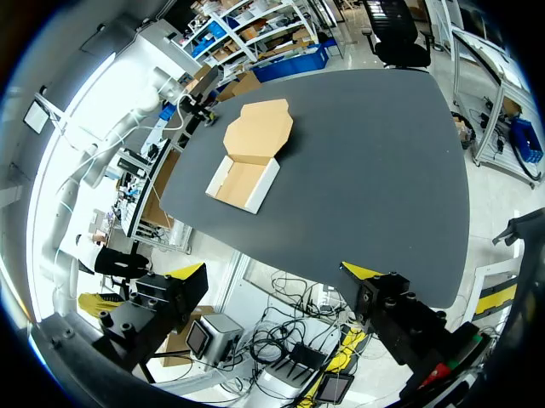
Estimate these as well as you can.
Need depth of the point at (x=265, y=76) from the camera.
Depth: 90 inches.
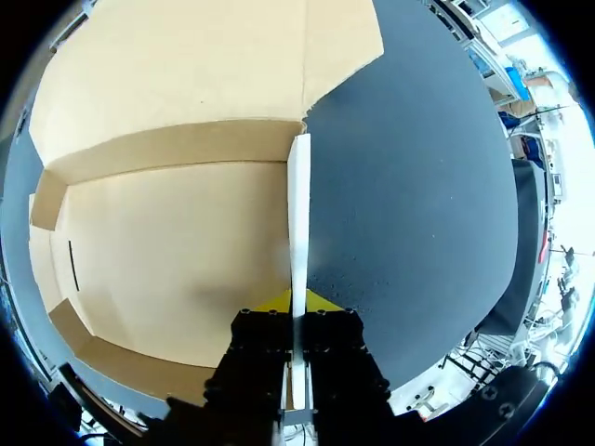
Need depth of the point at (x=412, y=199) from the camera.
Depth: 5 inches.
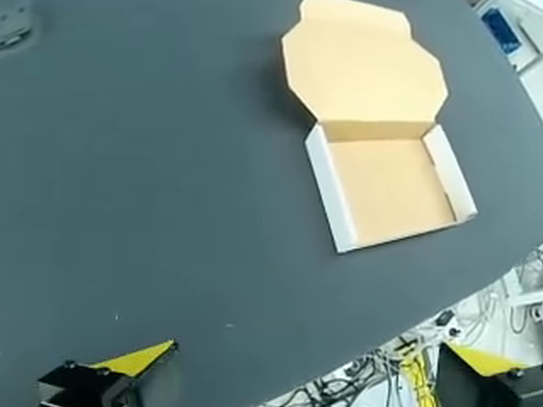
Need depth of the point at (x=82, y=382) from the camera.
Depth: 3 inches.
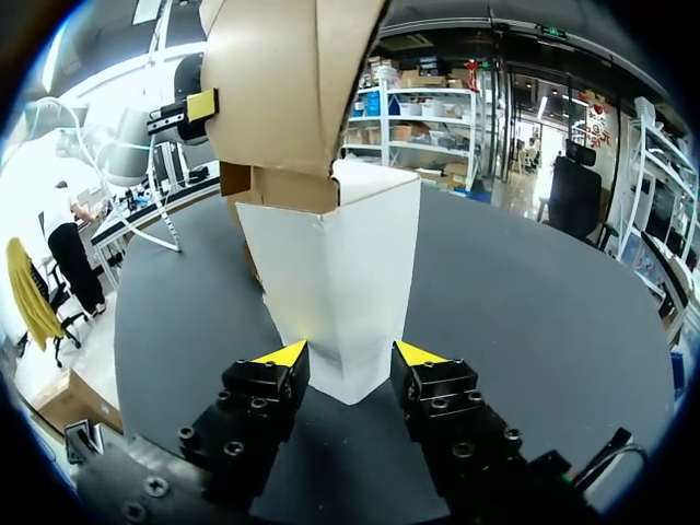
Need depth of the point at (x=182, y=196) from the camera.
Depth: 40 inches.
